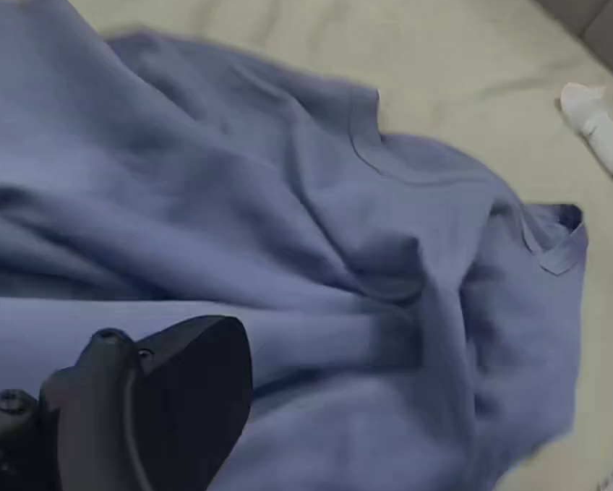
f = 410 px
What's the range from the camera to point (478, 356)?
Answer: 7.0 inches
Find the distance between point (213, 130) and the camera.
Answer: 7.7 inches
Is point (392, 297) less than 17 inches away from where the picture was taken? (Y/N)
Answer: Y
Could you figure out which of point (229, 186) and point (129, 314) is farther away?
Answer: point (229, 186)
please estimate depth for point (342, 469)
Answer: 5.5 inches
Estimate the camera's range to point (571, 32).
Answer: 23.6 inches
